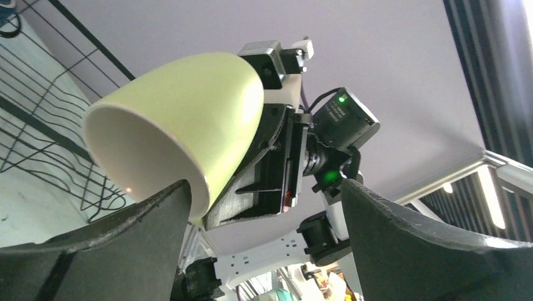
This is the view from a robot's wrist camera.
1. In the real world, how wide is the pale yellow-green cup at pixel [171, 128]? A rough figure will do.
7 cm
2. Sanity check: how long is the pale yellow-green cup at pixel [171, 128] really? A rough figure will do.
10 cm
3. Based on this photo, what's the distance between the dish rack at pixel [52, 84] and the pale yellow-green cup at pixel [171, 128]? A rough figure will do.
68 cm
4. What's nearer the camera in this picture, the pale yellow-green cup at pixel [171, 128] or the dish rack at pixel [52, 84]?
The pale yellow-green cup
